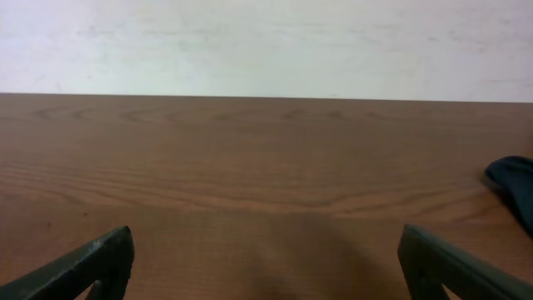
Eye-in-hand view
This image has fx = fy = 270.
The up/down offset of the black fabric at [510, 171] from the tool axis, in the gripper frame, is 9 centimetres down.
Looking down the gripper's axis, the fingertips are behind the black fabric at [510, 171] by 21 centimetres.
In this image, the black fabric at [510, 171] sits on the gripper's right.
